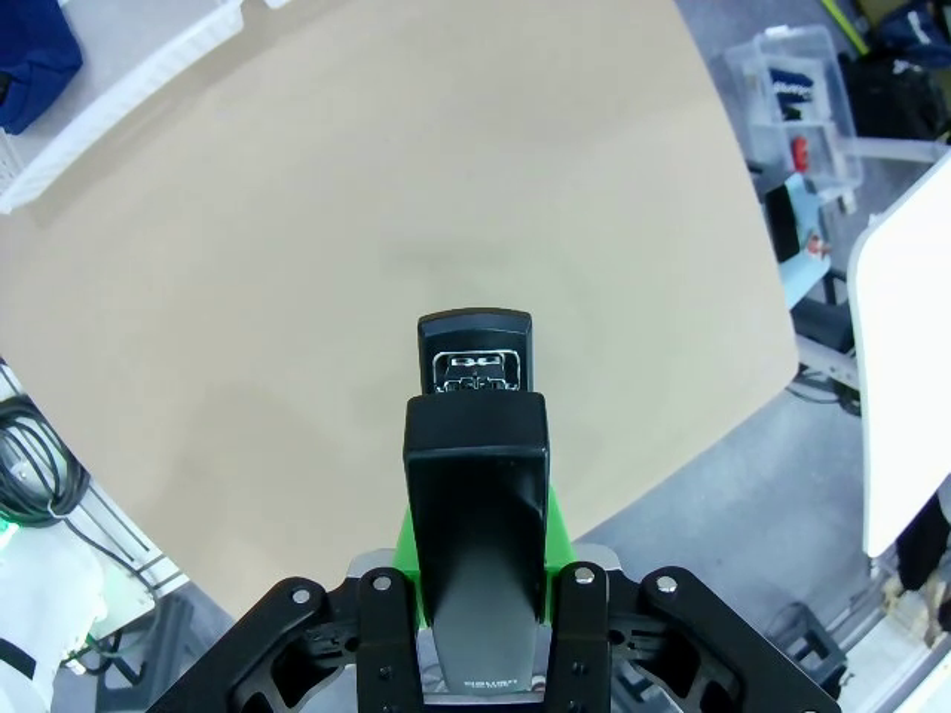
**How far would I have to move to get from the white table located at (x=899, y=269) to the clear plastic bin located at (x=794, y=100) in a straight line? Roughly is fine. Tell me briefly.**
Somewhere around 1162 mm.

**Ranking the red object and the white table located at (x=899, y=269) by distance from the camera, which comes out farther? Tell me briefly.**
It's the red object.

